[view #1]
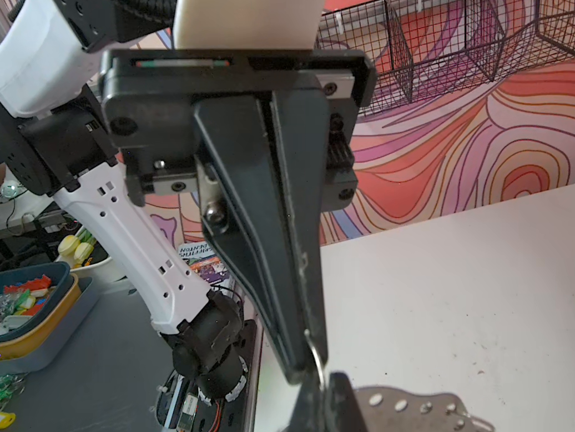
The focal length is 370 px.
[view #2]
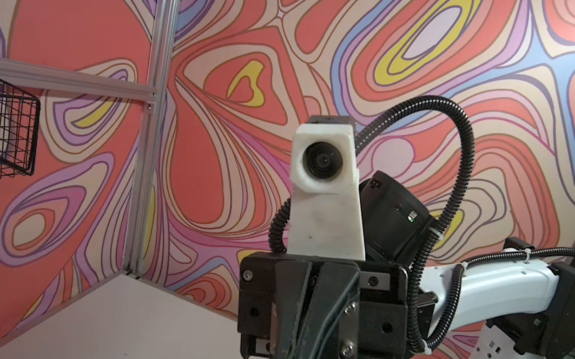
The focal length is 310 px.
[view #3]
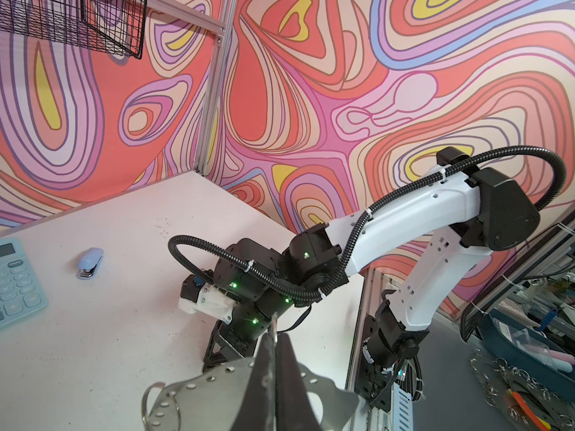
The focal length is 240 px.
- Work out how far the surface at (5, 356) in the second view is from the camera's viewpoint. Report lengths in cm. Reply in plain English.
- The camera is 55.4 centimetres from the surface at (5, 356) in the second view.
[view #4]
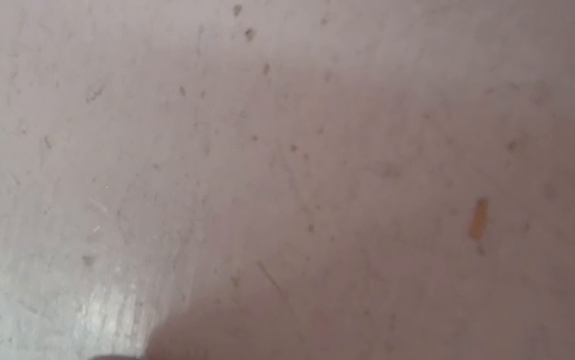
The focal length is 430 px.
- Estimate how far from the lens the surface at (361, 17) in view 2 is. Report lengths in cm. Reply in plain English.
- Approximately 65.8 centimetres.
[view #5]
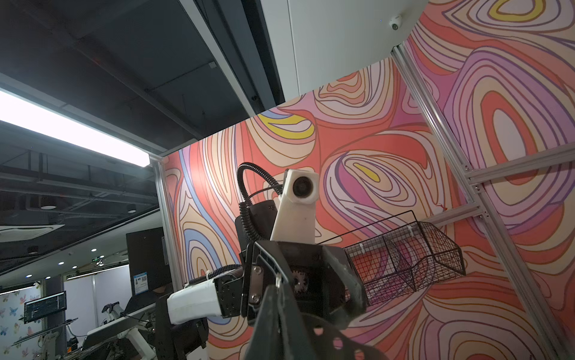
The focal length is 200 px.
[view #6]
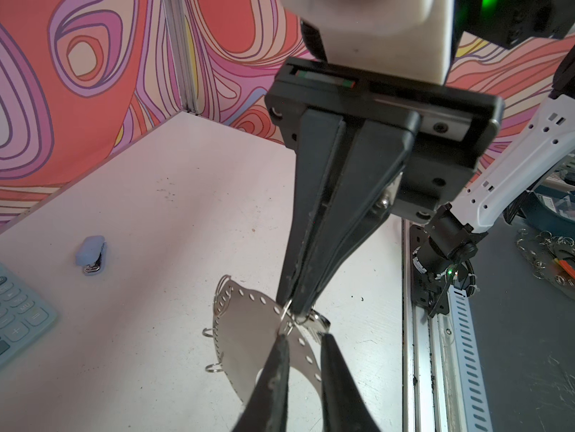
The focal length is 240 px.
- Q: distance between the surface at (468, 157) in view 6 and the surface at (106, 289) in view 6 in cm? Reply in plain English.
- roughly 50.0 centimetres
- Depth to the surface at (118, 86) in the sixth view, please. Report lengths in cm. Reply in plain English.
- The depth is 60.2 centimetres.
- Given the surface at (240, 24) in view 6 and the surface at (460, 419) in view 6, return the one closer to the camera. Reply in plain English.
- The surface at (460, 419) in view 6 is nearer the lens.
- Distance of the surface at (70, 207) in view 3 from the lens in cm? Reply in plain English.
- Close to 57.2 centimetres.
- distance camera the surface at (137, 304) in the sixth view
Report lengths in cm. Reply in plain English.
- I'd say 40.1 centimetres.
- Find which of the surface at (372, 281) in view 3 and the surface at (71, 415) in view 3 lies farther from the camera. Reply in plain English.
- Farther: the surface at (372, 281) in view 3
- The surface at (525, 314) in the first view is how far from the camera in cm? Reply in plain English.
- I'd estimate 50.0 centimetres.
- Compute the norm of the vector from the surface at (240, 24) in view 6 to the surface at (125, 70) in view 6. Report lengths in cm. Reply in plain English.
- Straight line: 30.0 centimetres.
